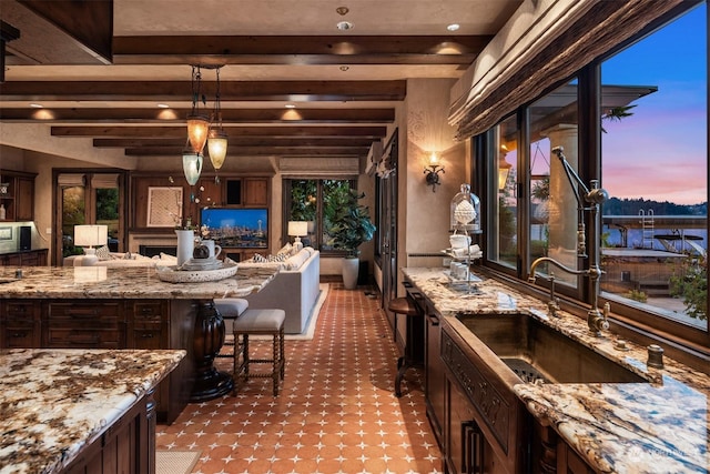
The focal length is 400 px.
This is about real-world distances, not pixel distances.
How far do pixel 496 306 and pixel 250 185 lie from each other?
7633 millimetres

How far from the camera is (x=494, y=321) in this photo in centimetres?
209

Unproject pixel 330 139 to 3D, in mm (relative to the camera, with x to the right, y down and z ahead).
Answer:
(-444, -1737, 7059)

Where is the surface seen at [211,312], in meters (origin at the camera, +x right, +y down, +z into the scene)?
(-1.14, 0.60, 3.13)

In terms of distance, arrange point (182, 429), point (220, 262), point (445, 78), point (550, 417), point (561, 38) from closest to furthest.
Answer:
1. point (550, 417)
2. point (561, 38)
3. point (182, 429)
4. point (220, 262)
5. point (445, 78)

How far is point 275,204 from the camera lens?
29.4 ft

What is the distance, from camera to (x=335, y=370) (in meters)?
3.71

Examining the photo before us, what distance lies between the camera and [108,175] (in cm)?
880

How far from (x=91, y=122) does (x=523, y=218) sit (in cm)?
586

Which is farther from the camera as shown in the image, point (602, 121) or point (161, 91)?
point (161, 91)

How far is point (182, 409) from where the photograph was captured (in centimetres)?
291

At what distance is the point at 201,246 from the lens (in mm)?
3078

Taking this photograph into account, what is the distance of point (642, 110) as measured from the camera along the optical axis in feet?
5.64

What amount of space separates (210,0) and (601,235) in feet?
8.81

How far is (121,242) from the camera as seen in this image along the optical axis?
8.84 m

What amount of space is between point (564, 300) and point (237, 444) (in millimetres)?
2110

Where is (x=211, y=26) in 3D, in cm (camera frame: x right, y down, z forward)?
(-105, -154, 289)

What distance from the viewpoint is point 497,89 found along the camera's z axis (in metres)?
2.62

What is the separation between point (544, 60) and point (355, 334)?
12.1 feet

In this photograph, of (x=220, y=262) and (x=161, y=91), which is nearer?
(x=220, y=262)

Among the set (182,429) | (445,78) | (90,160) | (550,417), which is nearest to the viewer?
(550,417)

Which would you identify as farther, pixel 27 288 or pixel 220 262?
pixel 220 262

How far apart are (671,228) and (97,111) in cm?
632
